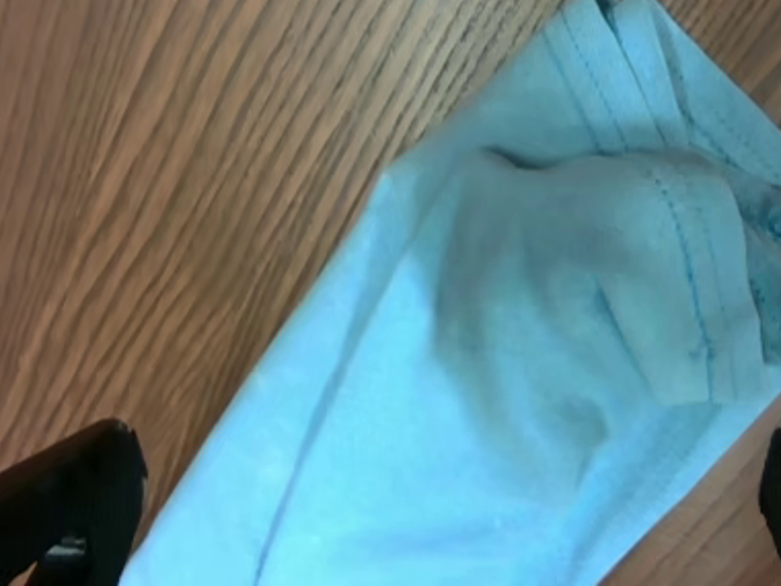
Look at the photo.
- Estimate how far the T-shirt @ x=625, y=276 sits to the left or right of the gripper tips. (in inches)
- The off-center distance of the T-shirt @ x=625, y=276 from the gripper centerline is 1.6 in to the right.
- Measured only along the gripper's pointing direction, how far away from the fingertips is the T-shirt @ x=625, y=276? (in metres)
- In the pointing direction, the distance still to close between the jaws and the T-shirt @ x=625, y=276 is 0.066 m.
